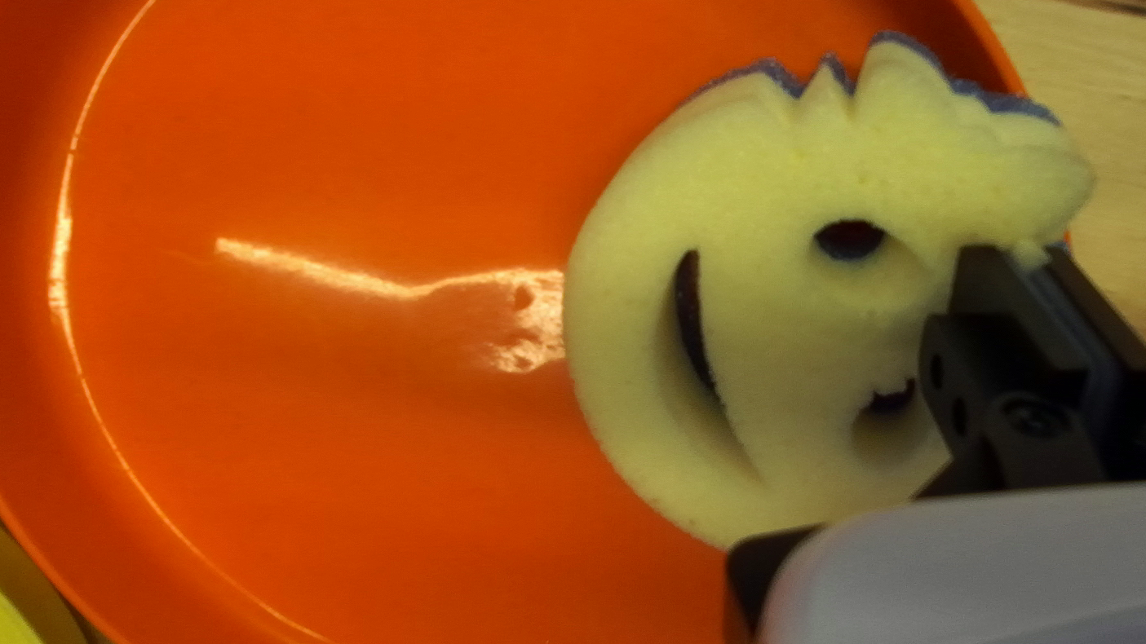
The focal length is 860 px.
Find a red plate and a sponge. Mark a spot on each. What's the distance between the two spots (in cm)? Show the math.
Red plate: at (302, 447), depth ≈ 22.3 cm
Sponge: at (760, 201), depth ≈ 15.2 cm
Offset in the image plane ≈ 12.3 cm
Depth offset = 22.3 − 15.2 = 7.1 cm
Straight-line distance = √(offset in the image plane² + depth offset²) = √(12.3² + 7.1²) = 14.2 cm
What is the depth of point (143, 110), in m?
0.190
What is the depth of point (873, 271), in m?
0.159
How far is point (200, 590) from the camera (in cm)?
23.4
